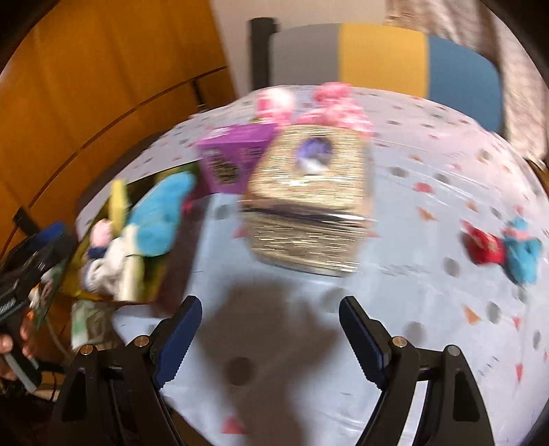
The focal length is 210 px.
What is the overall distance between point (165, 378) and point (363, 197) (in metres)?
0.176

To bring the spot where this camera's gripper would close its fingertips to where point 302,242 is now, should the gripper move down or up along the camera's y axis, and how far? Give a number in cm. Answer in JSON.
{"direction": "up", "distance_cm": 3.4}

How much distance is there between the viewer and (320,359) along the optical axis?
0.174 meters

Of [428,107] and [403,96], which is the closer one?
[428,107]

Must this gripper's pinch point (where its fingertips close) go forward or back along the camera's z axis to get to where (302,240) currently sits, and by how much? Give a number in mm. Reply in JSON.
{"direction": "forward", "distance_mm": 58}

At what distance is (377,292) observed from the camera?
20.5 cm

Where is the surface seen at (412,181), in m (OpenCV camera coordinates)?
(0.244, -0.100, 0.291)

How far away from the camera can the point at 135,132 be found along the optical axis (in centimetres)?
82.6

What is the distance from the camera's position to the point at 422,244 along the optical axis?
227 millimetres

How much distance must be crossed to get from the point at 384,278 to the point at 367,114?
1.637ft

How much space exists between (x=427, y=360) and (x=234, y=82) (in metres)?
1.689

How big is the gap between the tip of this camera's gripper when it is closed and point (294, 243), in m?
0.075

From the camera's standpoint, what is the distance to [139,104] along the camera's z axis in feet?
2.516

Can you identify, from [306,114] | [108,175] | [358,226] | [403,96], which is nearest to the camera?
[358,226]

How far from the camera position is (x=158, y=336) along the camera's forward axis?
0.073 m

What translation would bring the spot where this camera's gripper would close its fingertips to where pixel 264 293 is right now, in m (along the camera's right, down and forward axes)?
(-0.007, 0.022, 0.097)

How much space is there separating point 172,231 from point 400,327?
26.9cm

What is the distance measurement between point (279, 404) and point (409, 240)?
246 millimetres

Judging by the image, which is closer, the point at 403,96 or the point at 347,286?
the point at 347,286

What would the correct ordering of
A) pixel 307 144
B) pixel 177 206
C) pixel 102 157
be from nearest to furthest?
pixel 307 144
pixel 177 206
pixel 102 157

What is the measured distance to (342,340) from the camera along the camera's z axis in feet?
0.592

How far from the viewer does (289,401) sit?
6.00 inches

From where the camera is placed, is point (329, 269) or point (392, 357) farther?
point (329, 269)

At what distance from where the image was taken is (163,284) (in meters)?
0.199

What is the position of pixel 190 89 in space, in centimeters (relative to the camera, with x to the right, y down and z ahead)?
(-48.2, -91.0, 97.6)

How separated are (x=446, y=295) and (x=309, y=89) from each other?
29.43 inches

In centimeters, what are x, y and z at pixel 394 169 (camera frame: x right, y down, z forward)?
(22.4, -12.6, 31.5)
